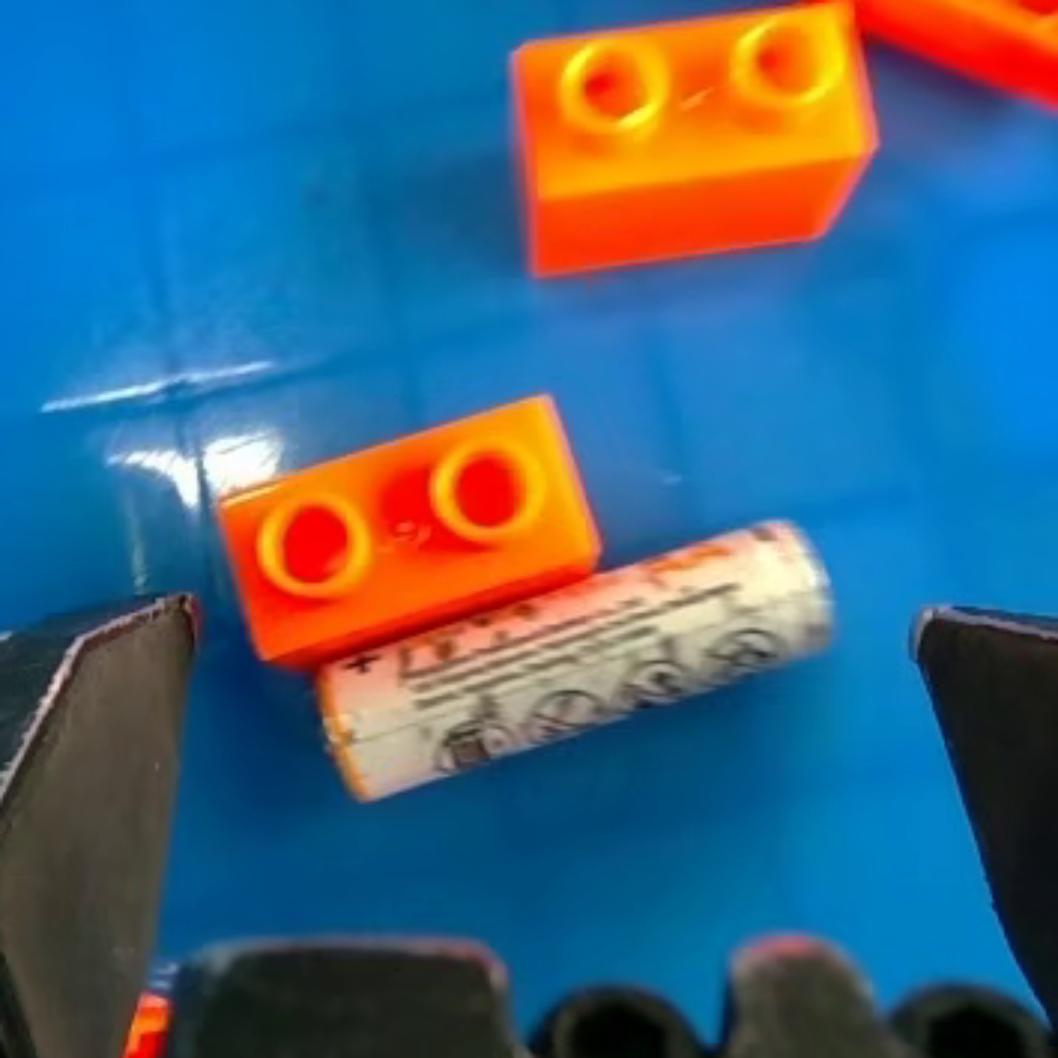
**Question:** How far back from the lens is the orange brick near column 691, row 135? (Unit: cm)
**Answer:** approx. 11.5 cm

**Question:** Need to know how long the orange brick near column 691, row 135 is before moving on. (Unit: cm)
**Answer:** approx. 3.4 cm

**Question:** Teleop here, how wide is the orange brick near column 691, row 135 so I can set the jaws? (Unit: cm)
**Answer:** approx. 2.4 cm

